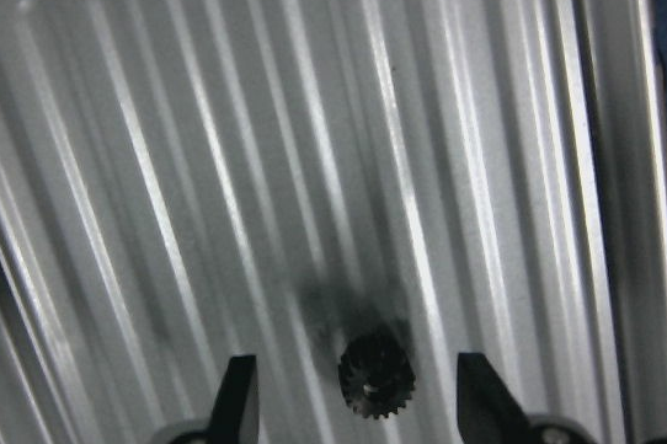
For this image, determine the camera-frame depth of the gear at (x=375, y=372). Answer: Around 16.5 cm.
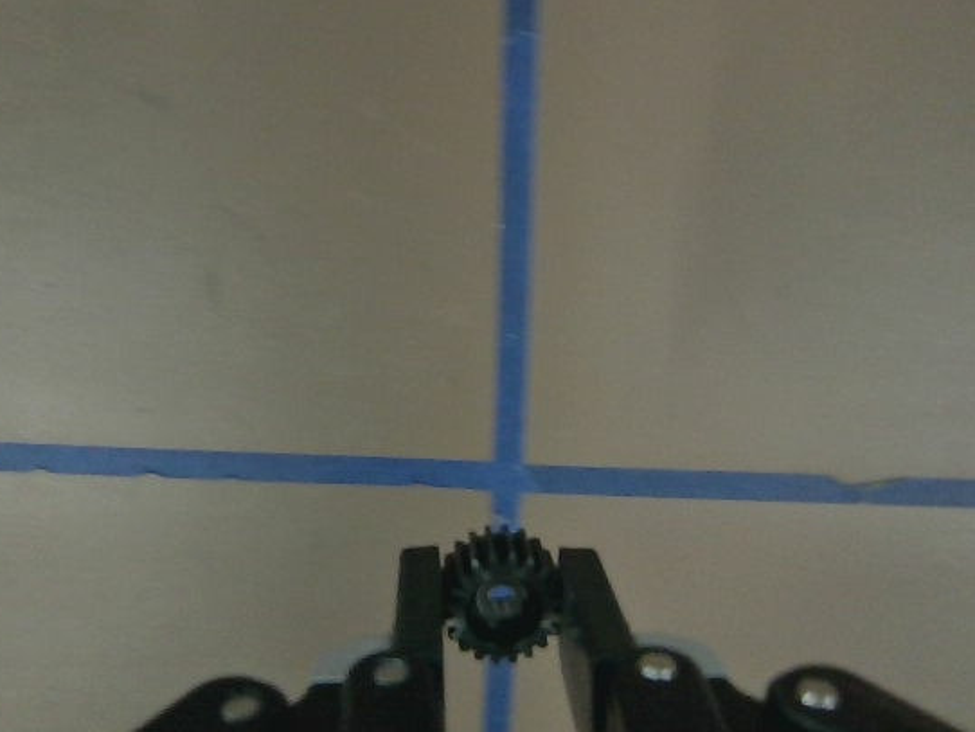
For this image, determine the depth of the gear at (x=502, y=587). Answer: Around 14.4 cm.
